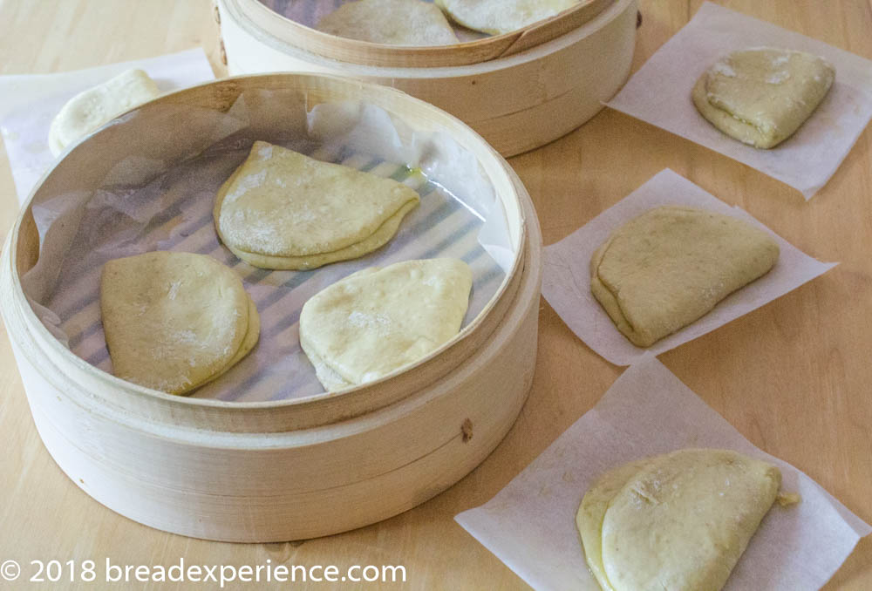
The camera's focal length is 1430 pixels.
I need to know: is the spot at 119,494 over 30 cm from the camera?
yes

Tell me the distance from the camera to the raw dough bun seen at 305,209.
roughly 65 cm

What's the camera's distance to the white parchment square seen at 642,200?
roughly 70 cm

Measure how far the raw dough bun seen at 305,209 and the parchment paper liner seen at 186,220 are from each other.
roughly 6 cm

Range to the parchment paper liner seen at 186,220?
roughly 66 cm

